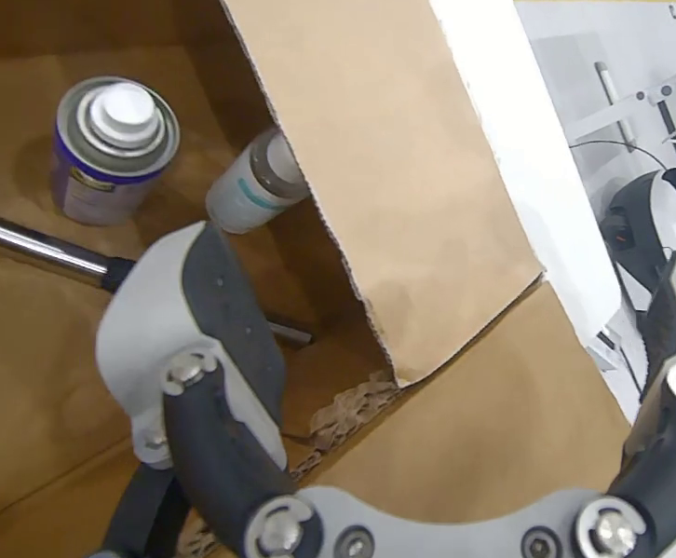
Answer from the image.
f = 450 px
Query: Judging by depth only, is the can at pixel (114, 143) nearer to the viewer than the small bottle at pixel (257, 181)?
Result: yes
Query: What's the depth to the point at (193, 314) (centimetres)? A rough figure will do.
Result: approximately 10 centimetres
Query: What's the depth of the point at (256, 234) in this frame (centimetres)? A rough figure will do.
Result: approximately 33 centimetres
